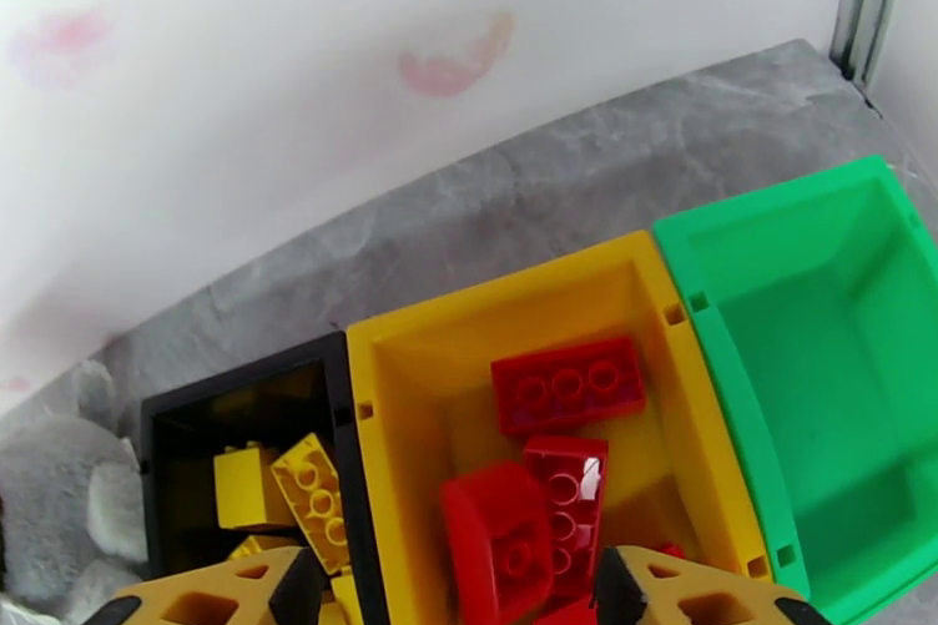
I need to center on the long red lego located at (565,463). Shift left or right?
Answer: right
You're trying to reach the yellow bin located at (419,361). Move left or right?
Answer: left
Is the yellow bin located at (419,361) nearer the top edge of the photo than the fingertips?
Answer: yes
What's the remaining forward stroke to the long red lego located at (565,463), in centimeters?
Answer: 8.8
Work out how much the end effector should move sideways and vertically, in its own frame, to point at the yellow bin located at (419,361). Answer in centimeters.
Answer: left: 1.5, down: 3.1
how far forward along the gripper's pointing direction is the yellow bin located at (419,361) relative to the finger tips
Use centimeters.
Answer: 12.4
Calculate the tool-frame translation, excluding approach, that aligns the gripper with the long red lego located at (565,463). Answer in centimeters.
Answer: right: 4.2, down: 5.5
